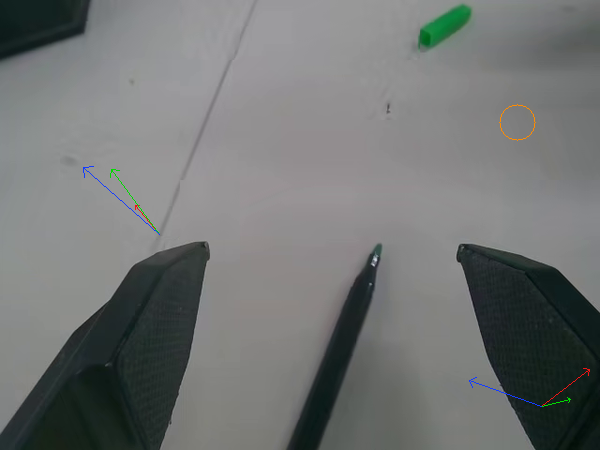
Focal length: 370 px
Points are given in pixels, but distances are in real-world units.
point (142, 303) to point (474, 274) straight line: 8cm
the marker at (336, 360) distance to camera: 15cm
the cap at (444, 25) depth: 23cm
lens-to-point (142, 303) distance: 7cm
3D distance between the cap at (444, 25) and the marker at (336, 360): 21cm
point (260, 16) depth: 30cm
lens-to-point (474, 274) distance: 9cm
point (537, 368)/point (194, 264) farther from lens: Point (194, 264)
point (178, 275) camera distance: 8cm
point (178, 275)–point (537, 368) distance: 7cm
